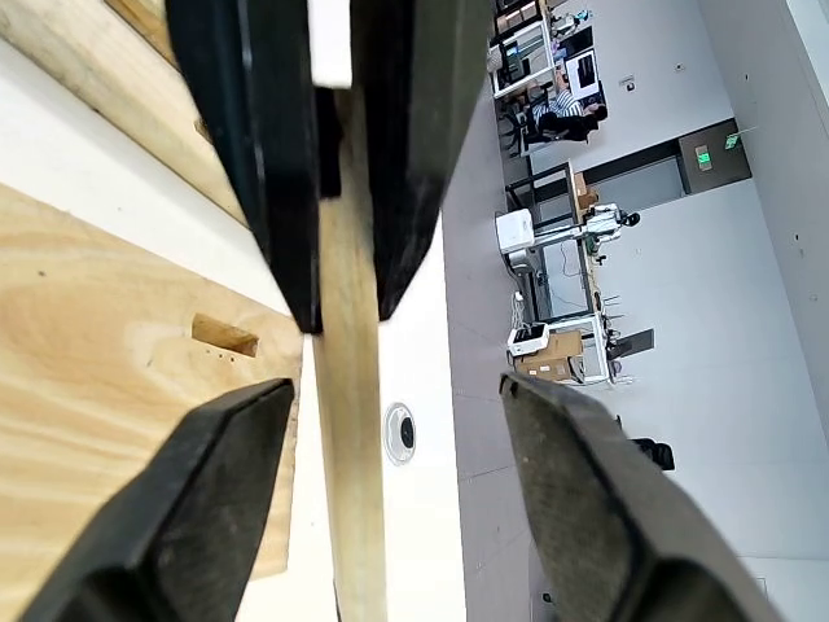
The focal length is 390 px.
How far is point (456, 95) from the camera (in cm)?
6.1
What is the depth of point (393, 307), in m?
0.08
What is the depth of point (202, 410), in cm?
7.3
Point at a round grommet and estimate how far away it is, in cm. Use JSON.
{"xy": [398, 421], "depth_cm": 35.9}
